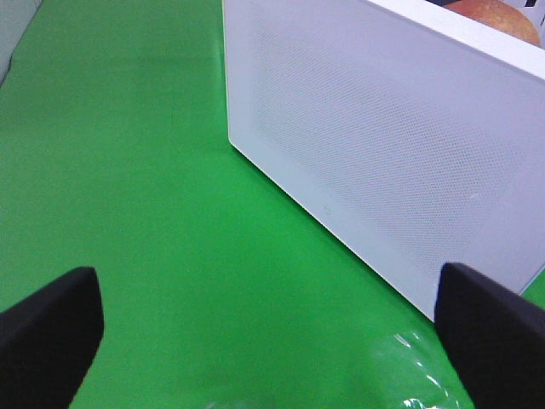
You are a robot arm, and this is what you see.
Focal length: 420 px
Q1. Need the closer of pixel (x=330, y=119) and pixel (x=195, y=232) to the camera.
A1. pixel (x=330, y=119)

Q2. Work out whether pixel (x=25, y=334) or the open door at (x=382, y=145) is the more distant one.
A2. open door at (x=382, y=145)

Q3. Looking at this photo, is pixel (x=12, y=104) farther from the camera than pixel (x=20, y=379)?
A3. Yep

Q4. Straight-line distance, pixel (x=20, y=379) to the open door at (x=382, y=145)? (Unit: centimetres) Just the number.
A4. 27.8

Q5. Depth reading at pixel (x=452, y=349)? (Unit: centimetres) Just the number.
A5. 11.5

Q6. distance from camera to pixel (x=65, y=358)? (Unit: centimetres) Just the number.
A6. 10.1

